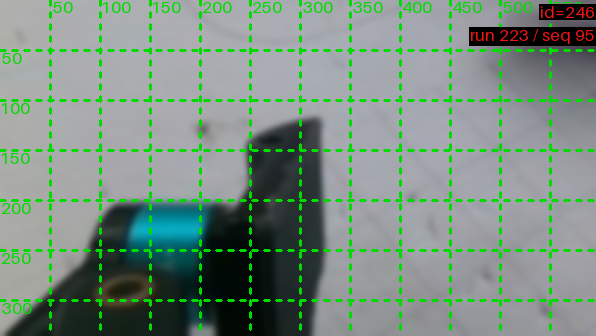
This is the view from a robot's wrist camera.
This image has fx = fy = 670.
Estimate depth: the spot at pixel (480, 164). Around 0.164 m.
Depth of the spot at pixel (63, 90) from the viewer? Around 0.172 m.
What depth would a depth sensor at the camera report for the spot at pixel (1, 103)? Around 0.169 m.
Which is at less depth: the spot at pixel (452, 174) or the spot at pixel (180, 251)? The spot at pixel (180, 251).
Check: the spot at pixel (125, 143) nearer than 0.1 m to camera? No.
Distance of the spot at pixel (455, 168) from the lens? Around 0.163 m.
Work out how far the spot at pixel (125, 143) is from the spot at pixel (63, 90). Around 0.023 m.
